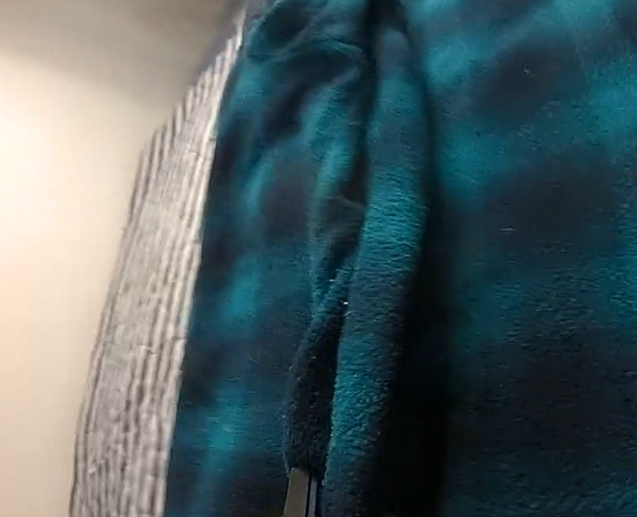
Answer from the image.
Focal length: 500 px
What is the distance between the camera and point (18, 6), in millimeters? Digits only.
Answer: 625
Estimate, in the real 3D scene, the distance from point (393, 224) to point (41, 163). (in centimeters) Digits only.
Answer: 60.5
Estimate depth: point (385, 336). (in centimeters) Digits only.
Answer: 12.0
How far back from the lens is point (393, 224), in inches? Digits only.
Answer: 5.4
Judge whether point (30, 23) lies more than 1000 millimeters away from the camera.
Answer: no
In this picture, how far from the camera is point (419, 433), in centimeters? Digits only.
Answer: 12.1
